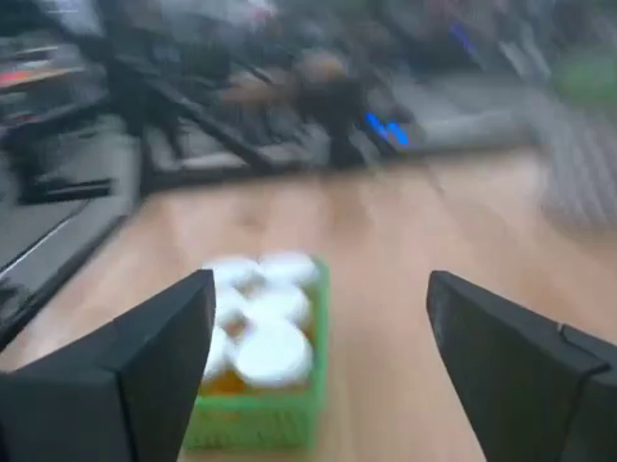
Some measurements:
(1) If the fingers spread to 6 cm, is the white cap at 274,350 narrow enough for them?
Options: Yes | No
Solution: Yes
(2) In camera terms, the target is the pill bottle at 220,380: what left/right, up/down and forward/back move should the green basket at 237,422 make to get there?
Options: left by 0.9 cm; down by 2.6 cm; back by 0.4 cm | left by 0.9 cm; up by 2.6 cm; back by 0.4 cm
Solution: left by 0.9 cm; up by 2.6 cm; back by 0.4 cm
(3) To drag the green basket at 237,422 across to the white cap at 274,350, does it go up or down in the image?
Options: down | up
Solution: up
